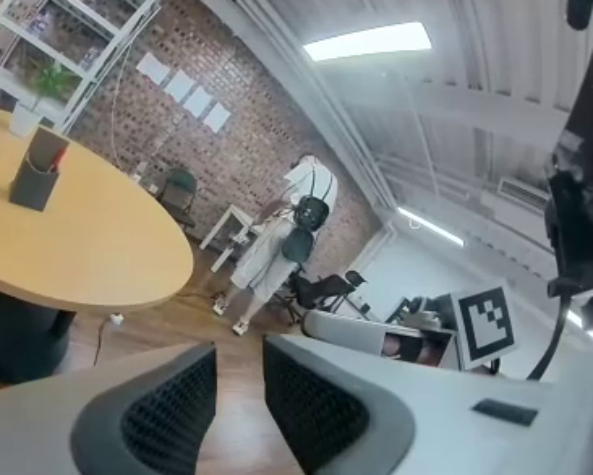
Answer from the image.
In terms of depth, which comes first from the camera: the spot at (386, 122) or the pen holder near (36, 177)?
pen holder near (36, 177)
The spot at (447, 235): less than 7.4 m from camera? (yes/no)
yes
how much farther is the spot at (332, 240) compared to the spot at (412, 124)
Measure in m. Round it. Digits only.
1.9
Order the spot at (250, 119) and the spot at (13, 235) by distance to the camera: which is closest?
spot at (13, 235)
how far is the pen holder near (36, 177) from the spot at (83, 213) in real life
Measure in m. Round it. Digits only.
0.2
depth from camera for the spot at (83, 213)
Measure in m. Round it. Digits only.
0.5
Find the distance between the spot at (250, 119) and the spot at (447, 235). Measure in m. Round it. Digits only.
3.3
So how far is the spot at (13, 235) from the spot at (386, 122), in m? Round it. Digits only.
3.6
